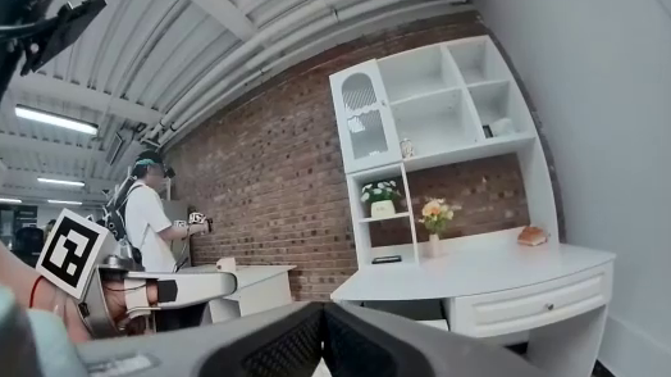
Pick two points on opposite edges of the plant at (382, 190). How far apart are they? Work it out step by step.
True span ≈ 18.0 cm
Endpoints: (362, 194), (396, 189)
Span in the image = √((396 - 362)² + (194 - 189)²) = 34 px
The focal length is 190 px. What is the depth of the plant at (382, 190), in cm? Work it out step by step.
Distance = focal length × true span / span in the image = 190 × 18.0 / 34 = 100.6 cm
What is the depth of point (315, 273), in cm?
138.7
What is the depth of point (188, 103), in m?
1.838
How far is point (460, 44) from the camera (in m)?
0.774
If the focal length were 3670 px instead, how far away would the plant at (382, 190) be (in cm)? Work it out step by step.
Distance = focal length × true span / span in the image = 3670 × 18.0 / 34 = 1942.9 cm
